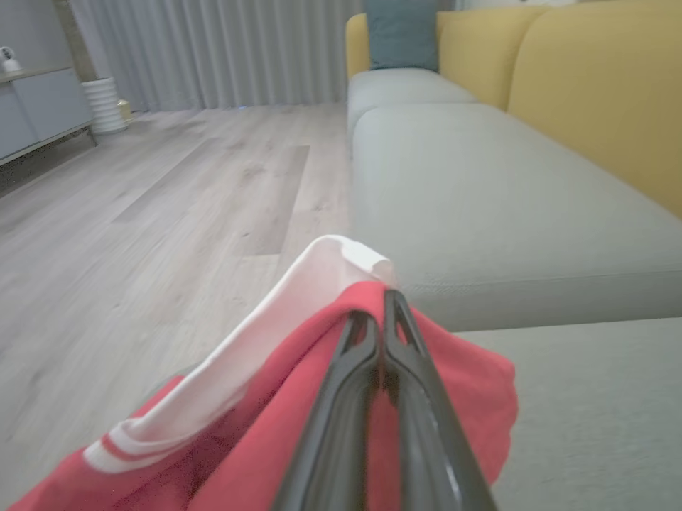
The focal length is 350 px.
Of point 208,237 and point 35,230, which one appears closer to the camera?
point 208,237

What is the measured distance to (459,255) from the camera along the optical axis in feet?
1.568

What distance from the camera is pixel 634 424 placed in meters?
0.224

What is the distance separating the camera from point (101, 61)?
9.941 feet

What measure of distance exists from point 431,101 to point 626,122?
757 mm

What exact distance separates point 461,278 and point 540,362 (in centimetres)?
17.9

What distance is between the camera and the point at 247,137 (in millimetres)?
2428

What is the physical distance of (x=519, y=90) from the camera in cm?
122.0

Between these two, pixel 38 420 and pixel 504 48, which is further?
pixel 504 48

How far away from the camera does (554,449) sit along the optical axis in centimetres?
21.9

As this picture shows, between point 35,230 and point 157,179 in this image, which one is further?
point 157,179

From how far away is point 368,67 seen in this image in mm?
2353

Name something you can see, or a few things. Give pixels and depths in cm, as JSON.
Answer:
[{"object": "pale wood-plank floor", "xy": [102, 234], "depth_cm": 138.9}]

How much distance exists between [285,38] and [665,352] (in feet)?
11.436

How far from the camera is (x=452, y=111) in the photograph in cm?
112.9

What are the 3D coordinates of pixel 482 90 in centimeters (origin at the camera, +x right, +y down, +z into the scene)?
(64.0, -75.3, 154.4)

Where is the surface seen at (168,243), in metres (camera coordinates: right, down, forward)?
(-0.604, -0.040, 1.293)

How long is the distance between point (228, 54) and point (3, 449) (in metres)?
3.248
